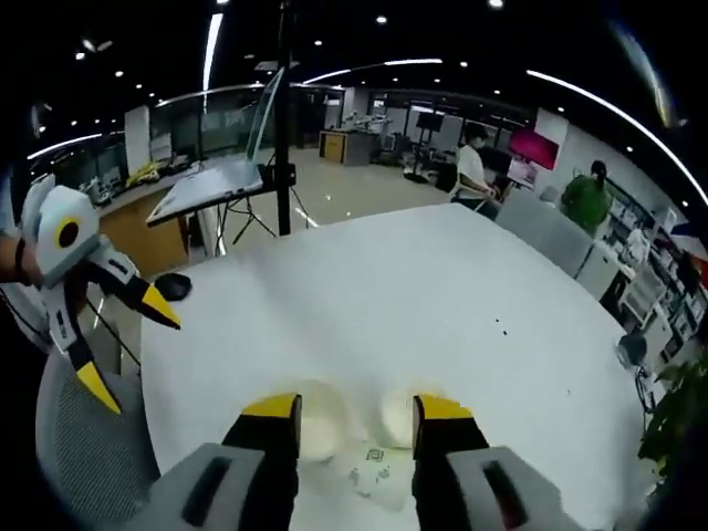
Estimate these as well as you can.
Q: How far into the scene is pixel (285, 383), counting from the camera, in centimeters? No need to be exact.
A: Somewhere near 28cm.
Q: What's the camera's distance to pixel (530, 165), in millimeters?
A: Estimated at 1763mm.
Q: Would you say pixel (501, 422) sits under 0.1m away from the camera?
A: No.
